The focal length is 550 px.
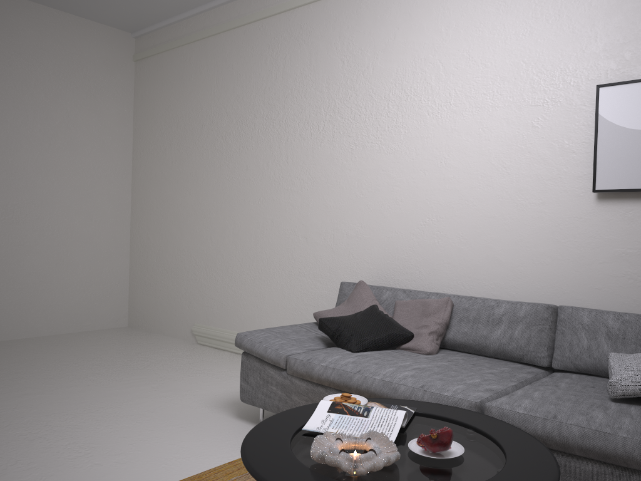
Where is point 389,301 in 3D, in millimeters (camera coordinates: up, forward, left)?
(-379, 3481, -291)

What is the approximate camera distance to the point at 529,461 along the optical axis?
62.8 inches

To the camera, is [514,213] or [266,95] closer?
[514,213]

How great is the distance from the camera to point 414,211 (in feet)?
12.4

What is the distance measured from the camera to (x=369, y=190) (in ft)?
13.2

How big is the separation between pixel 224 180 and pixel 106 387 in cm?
211

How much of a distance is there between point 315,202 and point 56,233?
288 centimetres

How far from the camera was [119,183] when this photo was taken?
19.7ft

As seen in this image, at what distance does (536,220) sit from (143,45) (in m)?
4.73

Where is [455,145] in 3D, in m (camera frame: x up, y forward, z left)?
(0.62, 3.58, -0.73)

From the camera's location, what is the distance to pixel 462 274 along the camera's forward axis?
11.6ft

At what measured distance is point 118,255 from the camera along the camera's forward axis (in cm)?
603

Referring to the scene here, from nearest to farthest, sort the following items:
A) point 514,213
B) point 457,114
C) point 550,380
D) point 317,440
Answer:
point 317,440, point 550,380, point 514,213, point 457,114

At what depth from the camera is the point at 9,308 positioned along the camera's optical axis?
17.1 feet

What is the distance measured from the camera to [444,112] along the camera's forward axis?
3636 mm

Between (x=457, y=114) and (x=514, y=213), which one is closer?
(x=514, y=213)

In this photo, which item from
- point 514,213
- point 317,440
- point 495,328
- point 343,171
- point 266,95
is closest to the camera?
point 317,440

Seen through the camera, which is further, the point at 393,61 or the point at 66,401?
the point at 393,61

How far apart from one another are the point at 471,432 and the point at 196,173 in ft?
13.7

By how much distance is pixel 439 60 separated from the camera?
144 inches

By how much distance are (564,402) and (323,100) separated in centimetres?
293

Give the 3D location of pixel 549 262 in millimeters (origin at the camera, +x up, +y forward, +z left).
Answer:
(-124, 3186, -1191)

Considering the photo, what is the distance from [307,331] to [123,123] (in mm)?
3878
